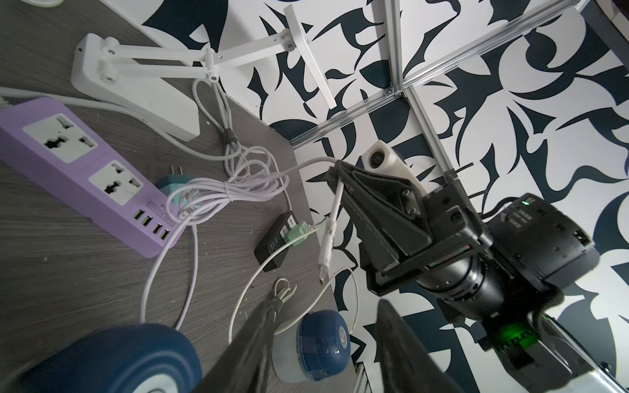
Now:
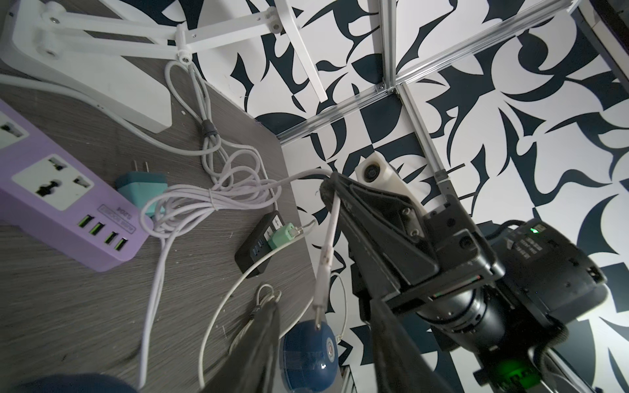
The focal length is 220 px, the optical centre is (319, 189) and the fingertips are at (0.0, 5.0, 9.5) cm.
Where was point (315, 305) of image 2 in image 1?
[320, 267]
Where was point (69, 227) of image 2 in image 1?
[127, 218]
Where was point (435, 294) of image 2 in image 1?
[431, 264]
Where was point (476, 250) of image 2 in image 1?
[464, 223]
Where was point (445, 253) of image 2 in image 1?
[437, 227]
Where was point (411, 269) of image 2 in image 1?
[407, 242]
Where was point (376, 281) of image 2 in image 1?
[378, 254]
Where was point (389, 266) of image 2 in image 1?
[388, 240]
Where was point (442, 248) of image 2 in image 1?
[436, 223]
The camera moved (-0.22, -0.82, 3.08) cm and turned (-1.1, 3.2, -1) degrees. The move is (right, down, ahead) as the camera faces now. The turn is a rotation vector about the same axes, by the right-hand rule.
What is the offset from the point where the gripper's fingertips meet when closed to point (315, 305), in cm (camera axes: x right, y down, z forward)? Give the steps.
Same point in image 1: (320, 267)
Lens distortion: small
With the camera's turn undone = (320, 267) rotated by (1.1, -3.2, 1) degrees = (306, 262)
Parallax in y = 262 - 305 = -43 px
Pixels from centre = 262 - 189 = 73 px
Depth = (focal length · move down - pixels from centre · move ahead) / parallax = (220 · (-0.82) - 73 · 3.08) / (-43) = (-180.4 - 224.84) / (-43) = -405.24 / (-43) = 9.4 cm
Right of the camera ≈ -0.2 cm
Down from the camera ≈ 4.6 cm
From the fingertips = (right, down, depth) - fingertips = (-0.2, 4.6, 9.4) - (0.0, 5.0, 9.5) = (-0.2, -0.4, -0.1) cm
Is that point where the fingertips would close? yes
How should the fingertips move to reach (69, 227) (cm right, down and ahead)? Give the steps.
Same point in image 1: (127, 218)
Lens distortion: small
With the camera's turn undone = (127, 218) rotated by (1.1, -3.2, 1) degrees = (104, 211)
Parallax in x = 104 - 69 = 35 px
Pixels from centre = 104 - 319 = -215 px
Depth = (focal length · move right - pixels from centre · move ahead) / parallax = (220 · (-0.22) - (-215) · 3.08) / 35 = (-48.4 - (-662.2)) / 35 = 613.8 / 35 = 17.5 cm
Right of the camera ≈ -20.0 cm
Down from the camera ≈ 2.8 cm
From the fingertips = (right, down, depth) - fingertips = (-20.0, 2.8, 17.5) - (0.0, 5.0, 9.5) = (-20.0, -2.2, 8.0) cm
Is that point where the fingertips would close? no
